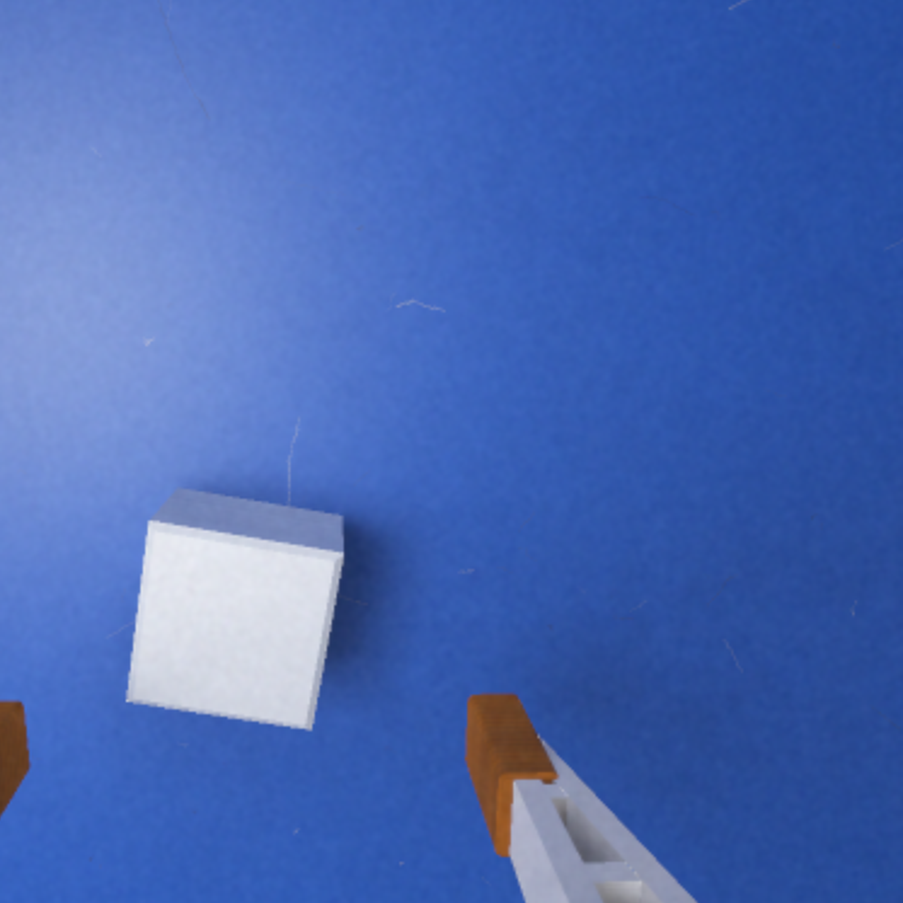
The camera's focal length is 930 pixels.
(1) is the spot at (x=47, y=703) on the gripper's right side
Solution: nope
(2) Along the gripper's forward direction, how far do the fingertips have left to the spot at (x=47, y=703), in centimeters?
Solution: 4.2cm
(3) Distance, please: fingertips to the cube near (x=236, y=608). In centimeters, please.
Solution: 1.9cm
